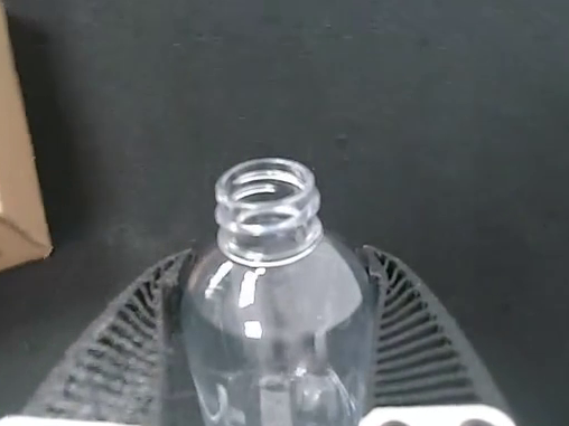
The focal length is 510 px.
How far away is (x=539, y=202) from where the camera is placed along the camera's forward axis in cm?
25.2

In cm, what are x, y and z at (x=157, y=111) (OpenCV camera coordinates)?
(-6.9, -5.5, 27.3)

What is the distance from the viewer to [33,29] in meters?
0.294

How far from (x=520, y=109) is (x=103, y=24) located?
23.8 centimetres

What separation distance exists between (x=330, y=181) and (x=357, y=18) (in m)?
0.105

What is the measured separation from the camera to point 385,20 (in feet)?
0.954

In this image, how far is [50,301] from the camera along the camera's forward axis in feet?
0.787

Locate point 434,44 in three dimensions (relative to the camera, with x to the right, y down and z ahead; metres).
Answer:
(0.084, -0.096, 0.285)

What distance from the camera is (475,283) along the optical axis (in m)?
0.239

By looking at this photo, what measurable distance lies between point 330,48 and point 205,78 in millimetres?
73

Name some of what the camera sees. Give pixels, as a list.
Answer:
- open bottle [270,206]

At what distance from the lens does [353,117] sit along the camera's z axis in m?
0.270

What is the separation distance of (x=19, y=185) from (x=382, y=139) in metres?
0.176

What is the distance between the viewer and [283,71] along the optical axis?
28.1 centimetres

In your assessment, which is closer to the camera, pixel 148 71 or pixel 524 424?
pixel 524 424

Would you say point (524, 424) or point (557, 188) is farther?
point (557, 188)

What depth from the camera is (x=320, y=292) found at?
0.385 feet
